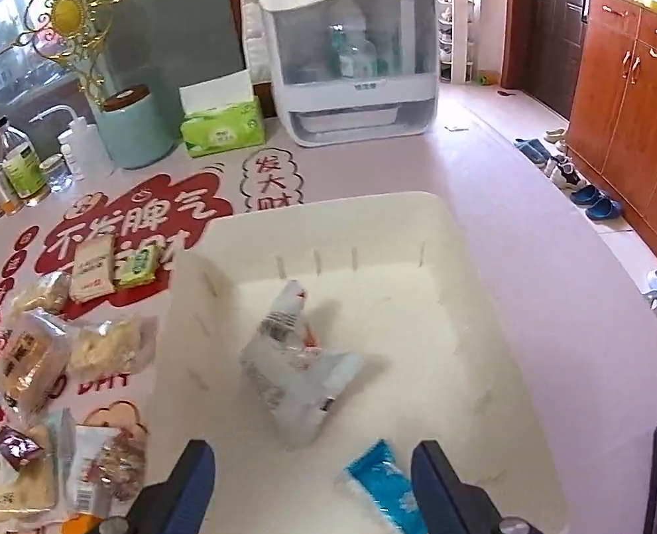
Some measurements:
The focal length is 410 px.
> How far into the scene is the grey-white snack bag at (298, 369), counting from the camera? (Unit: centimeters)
27.0
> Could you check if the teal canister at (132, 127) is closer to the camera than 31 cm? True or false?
false
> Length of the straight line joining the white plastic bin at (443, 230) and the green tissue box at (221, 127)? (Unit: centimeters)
42.3
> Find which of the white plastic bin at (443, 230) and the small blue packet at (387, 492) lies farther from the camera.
white plastic bin
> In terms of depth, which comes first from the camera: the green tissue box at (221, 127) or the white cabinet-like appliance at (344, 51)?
white cabinet-like appliance
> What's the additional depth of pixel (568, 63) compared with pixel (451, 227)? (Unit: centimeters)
188.1
